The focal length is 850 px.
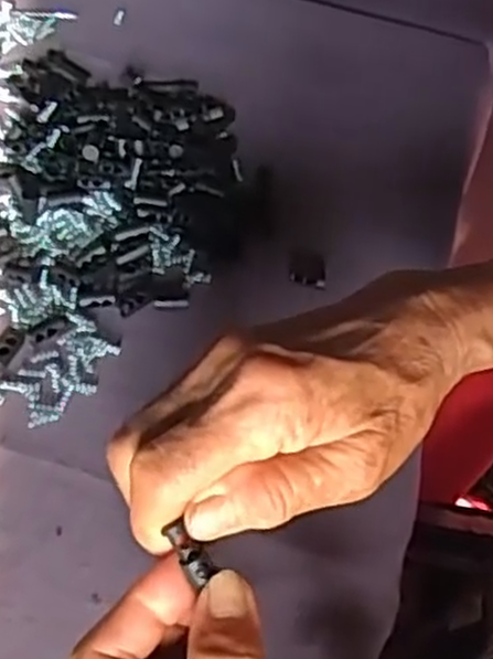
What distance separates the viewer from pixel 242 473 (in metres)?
0.252

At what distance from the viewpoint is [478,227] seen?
2.288 ft

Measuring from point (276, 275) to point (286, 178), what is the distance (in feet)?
0.259

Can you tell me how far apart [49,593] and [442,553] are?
237 millimetres

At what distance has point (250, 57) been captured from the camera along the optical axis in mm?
539

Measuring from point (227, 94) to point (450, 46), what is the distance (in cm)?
16.9

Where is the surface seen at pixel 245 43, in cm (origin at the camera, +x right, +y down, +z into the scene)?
(-0.1, -18.6, 54.4)

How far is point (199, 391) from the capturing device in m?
0.263

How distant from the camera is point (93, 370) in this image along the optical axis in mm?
402

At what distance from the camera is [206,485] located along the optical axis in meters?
0.248

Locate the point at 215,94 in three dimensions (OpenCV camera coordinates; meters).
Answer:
(-0.019, -0.145, 0.518)

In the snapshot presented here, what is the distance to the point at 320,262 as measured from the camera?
44.7 cm

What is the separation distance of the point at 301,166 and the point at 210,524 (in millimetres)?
295

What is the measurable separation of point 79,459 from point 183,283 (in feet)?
0.351

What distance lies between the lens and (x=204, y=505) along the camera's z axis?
0.826ft

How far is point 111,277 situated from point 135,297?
1.7 centimetres

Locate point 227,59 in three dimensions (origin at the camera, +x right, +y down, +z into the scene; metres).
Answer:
(-0.012, -0.172, 0.534)

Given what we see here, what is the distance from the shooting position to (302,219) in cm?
47.0
